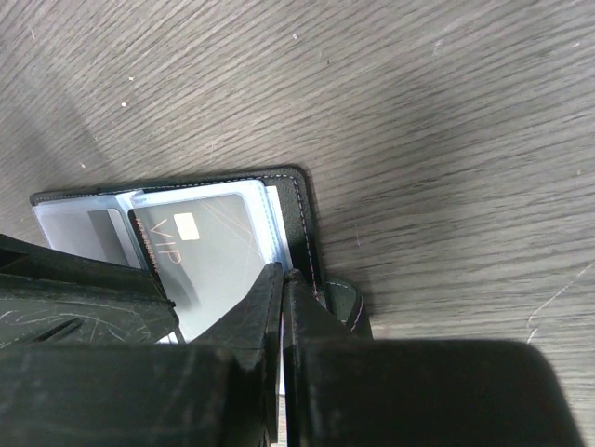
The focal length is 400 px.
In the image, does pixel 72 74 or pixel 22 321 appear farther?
pixel 72 74

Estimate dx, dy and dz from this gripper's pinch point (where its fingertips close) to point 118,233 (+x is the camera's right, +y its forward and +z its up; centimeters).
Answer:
(-7.6, 3.3, 1.5)

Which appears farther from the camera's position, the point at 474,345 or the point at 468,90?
the point at 468,90

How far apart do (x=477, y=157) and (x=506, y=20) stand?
0.03 meters

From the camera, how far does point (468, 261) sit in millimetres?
122

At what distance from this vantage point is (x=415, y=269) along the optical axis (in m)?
0.13

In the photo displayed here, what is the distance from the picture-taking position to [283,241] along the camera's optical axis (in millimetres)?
144

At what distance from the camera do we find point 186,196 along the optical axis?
0.15 meters

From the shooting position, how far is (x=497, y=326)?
0.13 meters

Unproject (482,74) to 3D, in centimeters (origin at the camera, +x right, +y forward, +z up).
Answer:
(4.6, 10.1, 3.7)

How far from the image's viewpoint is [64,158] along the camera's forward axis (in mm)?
186

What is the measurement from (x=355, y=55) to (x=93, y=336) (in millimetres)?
136

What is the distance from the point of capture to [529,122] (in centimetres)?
10.0

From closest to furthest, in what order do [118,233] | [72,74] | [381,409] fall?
[381,409] → [72,74] → [118,233]

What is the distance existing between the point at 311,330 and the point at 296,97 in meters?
0.07

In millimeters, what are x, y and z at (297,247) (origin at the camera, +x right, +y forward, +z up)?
(0, 142, -8)

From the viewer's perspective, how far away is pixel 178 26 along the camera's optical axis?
0.13 meters

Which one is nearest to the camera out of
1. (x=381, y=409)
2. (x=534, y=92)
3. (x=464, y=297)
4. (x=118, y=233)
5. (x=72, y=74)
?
(x=381, y=409)

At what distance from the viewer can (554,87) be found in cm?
9.5

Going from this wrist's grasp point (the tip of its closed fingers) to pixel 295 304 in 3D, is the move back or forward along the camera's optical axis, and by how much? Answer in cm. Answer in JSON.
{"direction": "back", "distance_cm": 4.6}

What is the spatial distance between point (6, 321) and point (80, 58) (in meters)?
0.10

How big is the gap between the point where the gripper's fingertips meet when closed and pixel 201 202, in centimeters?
4.2

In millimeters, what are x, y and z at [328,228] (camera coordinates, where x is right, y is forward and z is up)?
(11, 138, -2)

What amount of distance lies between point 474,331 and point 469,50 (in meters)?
0.09

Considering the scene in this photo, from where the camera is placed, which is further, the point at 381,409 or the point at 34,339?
the point at 34,339

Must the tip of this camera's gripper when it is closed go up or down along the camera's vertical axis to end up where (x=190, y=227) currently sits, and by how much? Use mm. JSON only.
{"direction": "up", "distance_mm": 18}
